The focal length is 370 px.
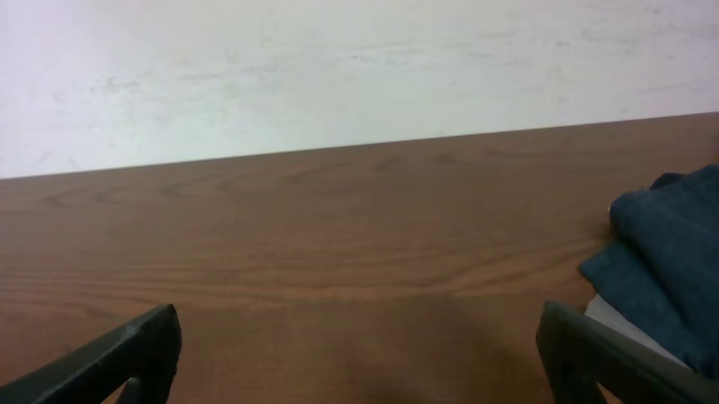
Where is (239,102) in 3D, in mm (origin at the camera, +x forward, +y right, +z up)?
(578, -185, 155)

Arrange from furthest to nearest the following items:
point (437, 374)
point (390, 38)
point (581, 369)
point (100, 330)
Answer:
point (390, 38), point (100, 330), point (437, 374), point (581, 369)

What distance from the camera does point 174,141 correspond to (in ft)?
2.024

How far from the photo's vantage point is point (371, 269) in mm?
351

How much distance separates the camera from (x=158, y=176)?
597 millimetres

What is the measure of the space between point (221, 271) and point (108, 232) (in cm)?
20.3

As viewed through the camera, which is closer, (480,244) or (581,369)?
(581,369)

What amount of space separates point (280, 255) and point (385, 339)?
15.4 centimetres

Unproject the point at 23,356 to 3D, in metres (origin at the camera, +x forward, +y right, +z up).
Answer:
(0.311, -0.286, -0.134)

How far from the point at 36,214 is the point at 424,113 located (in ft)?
1.968

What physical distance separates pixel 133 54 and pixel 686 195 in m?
0.696

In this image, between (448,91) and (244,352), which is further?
(448,91)

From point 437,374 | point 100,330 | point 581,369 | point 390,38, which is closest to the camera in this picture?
point 581,369

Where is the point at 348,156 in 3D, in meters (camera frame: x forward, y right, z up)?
(0.573, -0.012, 0.069)

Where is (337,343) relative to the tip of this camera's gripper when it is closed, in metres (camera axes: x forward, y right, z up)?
(0.190, -0.014, -0.078)

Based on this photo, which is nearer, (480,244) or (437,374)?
(437,374)

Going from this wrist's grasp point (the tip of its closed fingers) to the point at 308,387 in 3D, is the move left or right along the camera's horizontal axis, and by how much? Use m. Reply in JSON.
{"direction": "left", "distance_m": 0.034}

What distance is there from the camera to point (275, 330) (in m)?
0.302

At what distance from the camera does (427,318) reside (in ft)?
0.970

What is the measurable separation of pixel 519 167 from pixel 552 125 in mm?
150

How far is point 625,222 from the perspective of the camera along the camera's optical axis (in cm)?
29.6

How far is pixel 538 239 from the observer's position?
1.177ft

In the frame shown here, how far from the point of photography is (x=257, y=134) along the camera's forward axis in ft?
1.981

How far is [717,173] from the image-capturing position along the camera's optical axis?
0.302 metres

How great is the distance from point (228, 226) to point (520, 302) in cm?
33.1

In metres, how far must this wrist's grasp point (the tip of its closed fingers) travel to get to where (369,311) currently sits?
0.222

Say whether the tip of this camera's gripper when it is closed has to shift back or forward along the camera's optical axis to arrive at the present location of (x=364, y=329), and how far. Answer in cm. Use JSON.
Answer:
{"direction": "forward", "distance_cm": 19.8}
